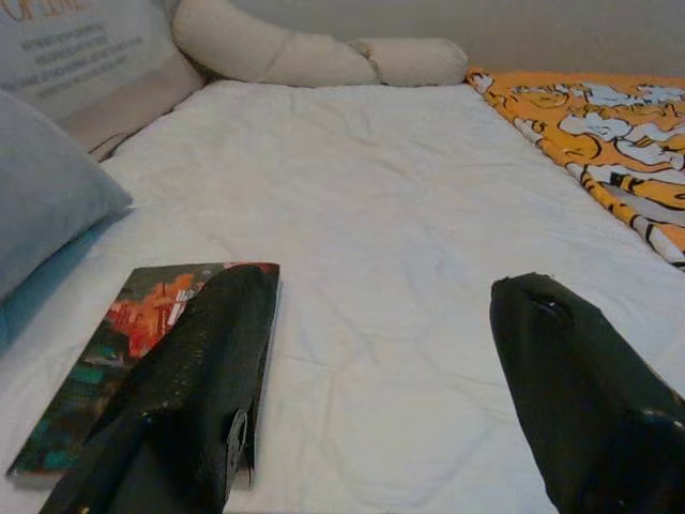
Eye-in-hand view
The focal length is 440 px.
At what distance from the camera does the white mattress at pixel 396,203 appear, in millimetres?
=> approx. 562 millimetres
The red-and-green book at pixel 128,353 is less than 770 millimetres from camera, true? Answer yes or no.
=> yes
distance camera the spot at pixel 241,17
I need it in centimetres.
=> approx. 101.4 centimetres
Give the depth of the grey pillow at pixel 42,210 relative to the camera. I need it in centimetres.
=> approx. 38.3 centimetres
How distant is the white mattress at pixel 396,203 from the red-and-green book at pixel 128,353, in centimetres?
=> approx. 35.7 centimetres
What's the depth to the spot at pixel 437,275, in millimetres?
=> approx. 435 millimetres
